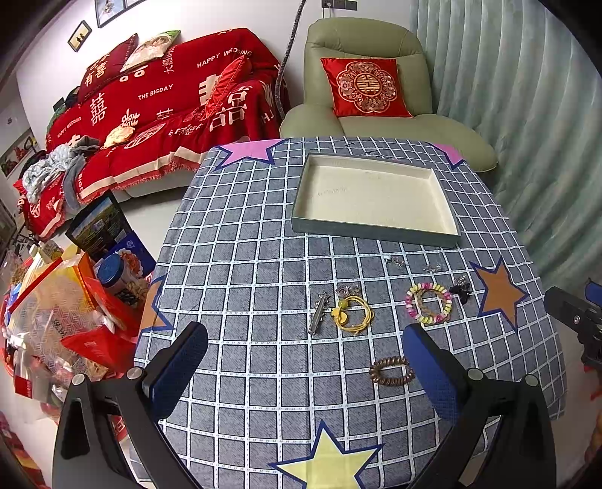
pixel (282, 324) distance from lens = 29.6 cm
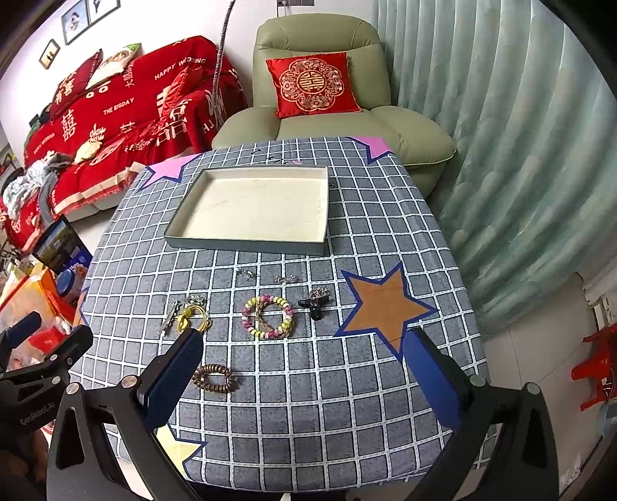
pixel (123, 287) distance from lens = 35.9 cm
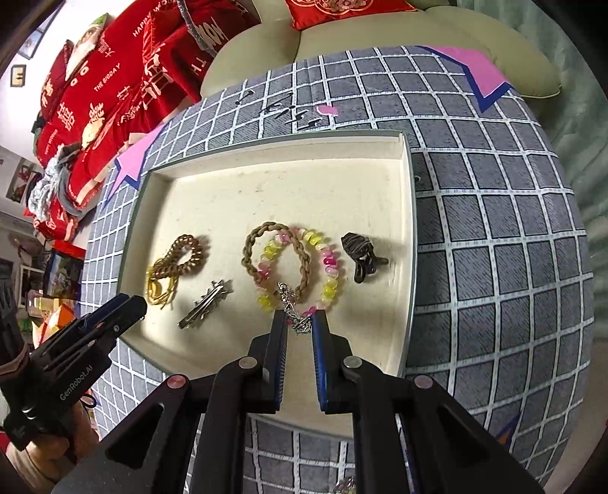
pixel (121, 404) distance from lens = 23.1 cm
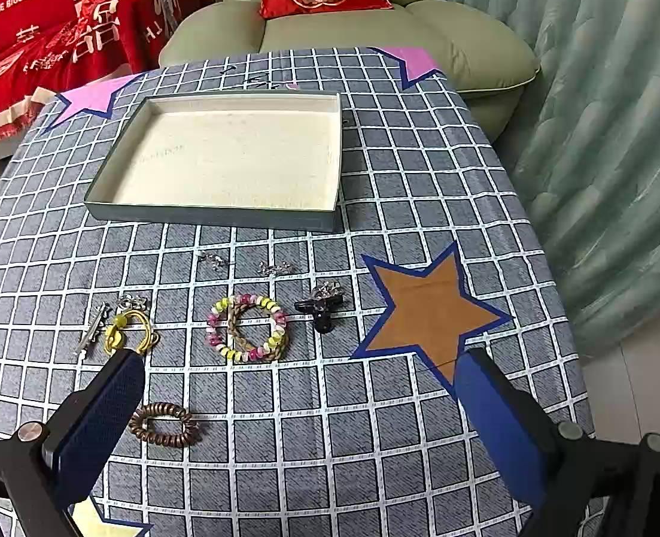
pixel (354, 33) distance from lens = 82.1 cm
